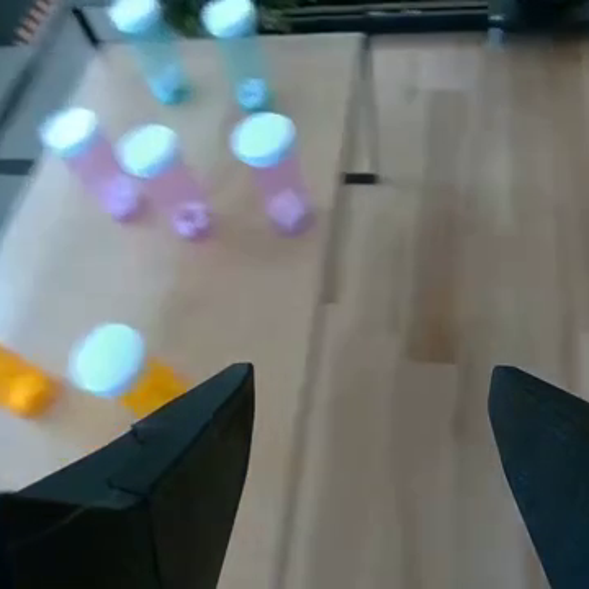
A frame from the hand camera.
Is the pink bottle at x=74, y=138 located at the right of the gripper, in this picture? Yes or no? No
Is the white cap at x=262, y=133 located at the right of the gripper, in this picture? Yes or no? No
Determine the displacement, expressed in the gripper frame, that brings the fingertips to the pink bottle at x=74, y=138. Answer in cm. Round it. Left by 14 cm; up by 4 cm; forward by 17 cm
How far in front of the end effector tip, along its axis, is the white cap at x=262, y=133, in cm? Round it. 16 cm
